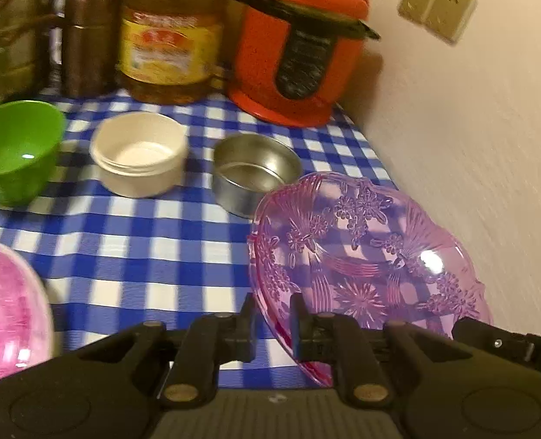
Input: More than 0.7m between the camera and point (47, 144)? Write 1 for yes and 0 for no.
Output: 0
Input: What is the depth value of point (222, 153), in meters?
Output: 0.411m
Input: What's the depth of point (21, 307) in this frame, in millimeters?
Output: 213mm
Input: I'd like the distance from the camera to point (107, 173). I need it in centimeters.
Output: 33.6cm
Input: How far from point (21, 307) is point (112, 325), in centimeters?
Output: 8.8cm
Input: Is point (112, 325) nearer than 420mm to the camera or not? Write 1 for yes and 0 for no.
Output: 1
